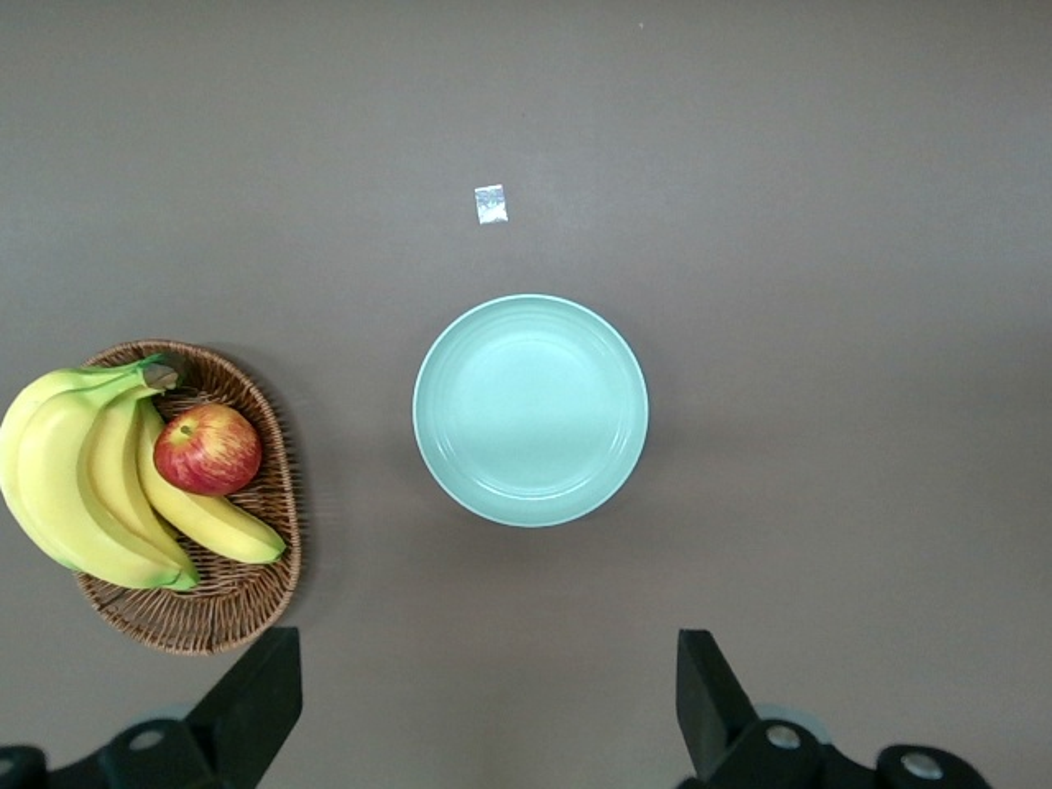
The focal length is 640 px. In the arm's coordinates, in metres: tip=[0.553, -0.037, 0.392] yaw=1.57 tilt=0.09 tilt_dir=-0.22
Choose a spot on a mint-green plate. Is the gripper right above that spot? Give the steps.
Mint-green plate: at (531, 387)
Spot straight below the gripper: (528, 394)
Error right in the image ~ 0.003 m
Error up in the image ~ 0.006 m
Image right, in the arm's axes = (cos(yaw), sin(yaw)) = (cos(1.57), sin(1.57)) = (0.001, 1.000)
Image up, in the arm's axes = (-sin(yaw), cos(yaw)) = (-1.000, 0.001)
Move = error right * image right + error up * image up = 0.003 * (0.001, 1.000) + 0.006 * (-1.000, 0.001) = (-0.006, 0.003) m
Goal = tip + move = (0.553, -0.037) + (-0.006, 0.003) = (0.547, -0.034) m
Length of the move = sqrt((-0.006)**2 + 0.003**2) = 0.007 m
Lined up (within 0.02 m)? 0.007 < 0.02, so yes
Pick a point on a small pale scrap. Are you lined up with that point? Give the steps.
Small pale scrap: at (490, 206)
Spot straight below the gripper: (528, 394)
Error right in the image ~ -0.029 m
Error up in the image ~ 0.158 m
Image right, in the arm's axes = (cos(yaw), sin(yaw)) = (cos(1.57), sin(1.57)) = (0.001, 1.000)
Image up, in the arm's axes = (-sin(yaw), cos(yaw)) = (-1.000, 0.001)
Move = error right * image right + error up * image up = -0.029 * (0.001, 1.000) + 0.158 * (-1.000, 0.001) = (-0.158, -0.029) m
Goal = tip + move = (0.553, -0.037) + (-0.158, -0.029) = (0.395, -0.066) m
Length of the move = sqrt((-0.158)**2 + (-0.029)**2) = 0.161 m
Lined up (within 0.02 m)? 0.161 >= 0.02, so no
